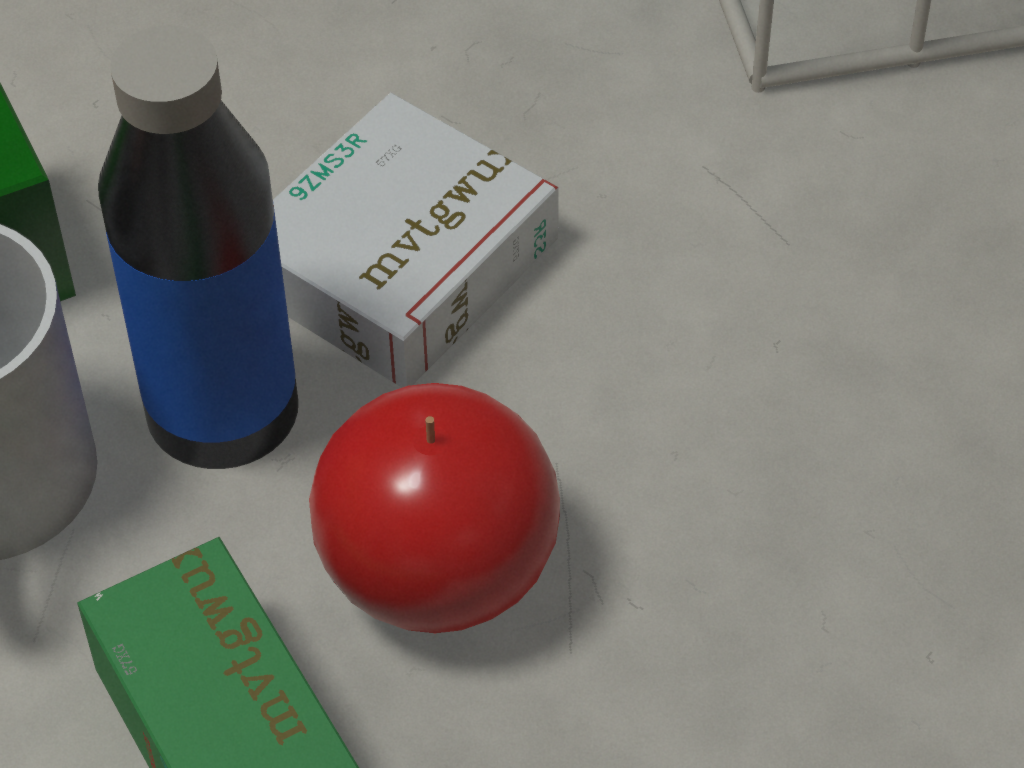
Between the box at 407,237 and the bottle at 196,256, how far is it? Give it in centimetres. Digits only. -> 12.2
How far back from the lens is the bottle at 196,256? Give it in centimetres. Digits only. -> 72.3
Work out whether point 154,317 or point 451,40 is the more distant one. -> point 451,40
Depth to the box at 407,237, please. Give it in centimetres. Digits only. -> 83.0
